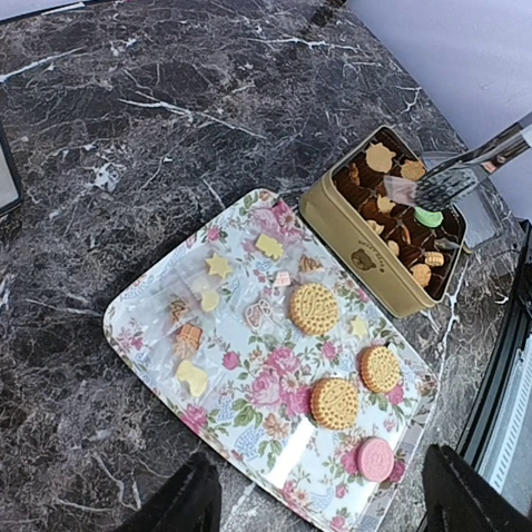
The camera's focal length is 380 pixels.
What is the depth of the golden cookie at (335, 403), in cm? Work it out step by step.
True size ~ 4.5 cm
Endpoints: (335, 378), (335, 429)
Size in pixels = 429 - 378 = 51 px
Distance = focal length * true size / size in pixels = 380 * 4.5 / 51 = 33.5 cm
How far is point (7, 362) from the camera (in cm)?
19.4
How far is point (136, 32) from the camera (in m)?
0.36
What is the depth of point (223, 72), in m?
0.42
